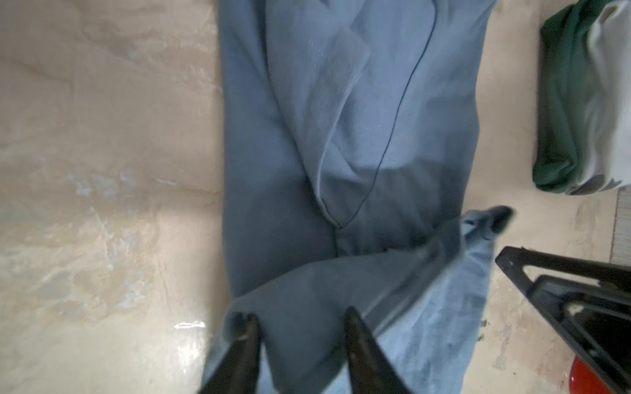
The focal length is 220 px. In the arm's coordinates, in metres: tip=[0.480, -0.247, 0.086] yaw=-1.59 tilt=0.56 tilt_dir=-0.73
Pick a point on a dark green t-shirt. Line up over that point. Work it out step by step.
Dark green t-shirt: pixel (559, 102)
Spot straight below the gripper: (266, 263)
Offset right in the image ≈ 0.333 m
Offset up in the image ≈ 0.137 m
Image right, in the arm's axes = (cos(yaw), sin(yaw)) = (cos(-1.59), sin(-1.59)) = (-0.019, -1.000)
Image up, in the arm's axes = (-sin(yaw), cos(yaw)) = (1.000, -0.019)
Move = offset right · image right + offset up · image up = 0.333 · (-0.019, -1.000) + 0.137 · (1.000, -0.019) = (0.131, -0.336) m
Target = tip + move = (0.480, -0.247) + (0.131, -0.336) = (0.611, -0.583) m
Length of the move = √(0.131² + (-0.336)²) = 0.361 m
Lined up to begin with (within 0.02 m)? 0.361 ≥ 0.02, so no
